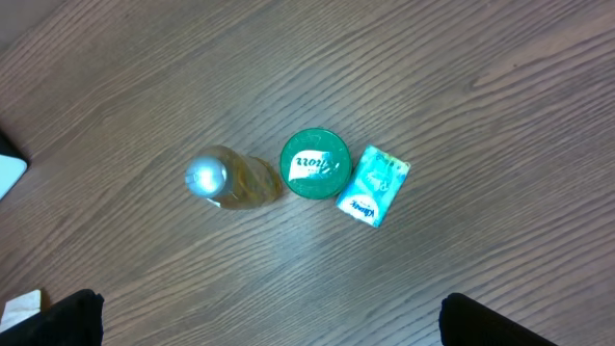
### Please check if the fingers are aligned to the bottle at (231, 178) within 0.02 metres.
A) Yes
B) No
B)

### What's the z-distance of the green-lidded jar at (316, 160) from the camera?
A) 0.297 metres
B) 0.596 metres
A)

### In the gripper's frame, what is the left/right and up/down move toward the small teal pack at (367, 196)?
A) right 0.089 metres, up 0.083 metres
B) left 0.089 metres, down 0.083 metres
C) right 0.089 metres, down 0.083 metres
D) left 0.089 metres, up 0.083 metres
C)

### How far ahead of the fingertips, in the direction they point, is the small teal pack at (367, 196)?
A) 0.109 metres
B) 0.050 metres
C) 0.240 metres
C)

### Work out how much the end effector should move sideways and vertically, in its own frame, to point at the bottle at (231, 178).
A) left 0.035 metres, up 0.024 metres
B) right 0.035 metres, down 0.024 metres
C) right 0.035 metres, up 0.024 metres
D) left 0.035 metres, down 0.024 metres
D)

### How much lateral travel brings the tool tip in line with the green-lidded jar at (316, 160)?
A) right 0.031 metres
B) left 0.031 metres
A)

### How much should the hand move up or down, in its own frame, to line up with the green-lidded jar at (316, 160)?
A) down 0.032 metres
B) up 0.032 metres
A)

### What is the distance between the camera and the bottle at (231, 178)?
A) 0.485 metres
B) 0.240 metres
B)

